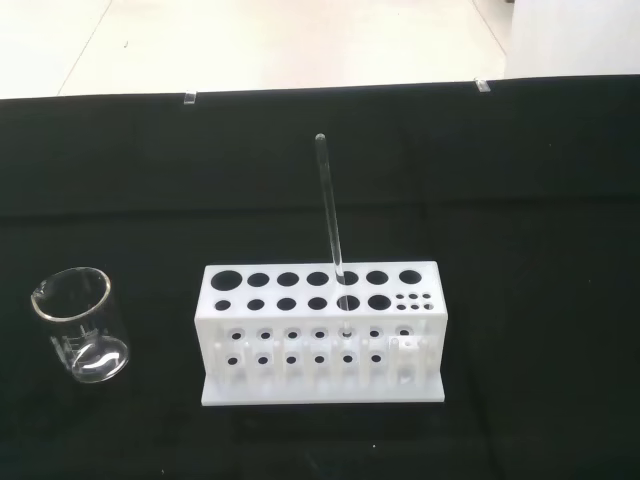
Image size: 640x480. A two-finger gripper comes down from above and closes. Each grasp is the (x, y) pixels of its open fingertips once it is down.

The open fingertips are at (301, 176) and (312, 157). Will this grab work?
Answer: Yes

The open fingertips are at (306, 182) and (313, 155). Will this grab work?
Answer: Yes

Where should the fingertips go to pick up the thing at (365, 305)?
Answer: [[303, 180], [348, 171]]

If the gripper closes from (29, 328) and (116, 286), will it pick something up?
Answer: Yes

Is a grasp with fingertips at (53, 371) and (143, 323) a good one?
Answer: No

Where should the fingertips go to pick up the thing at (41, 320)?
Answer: [[29, 333], [126, 294]]

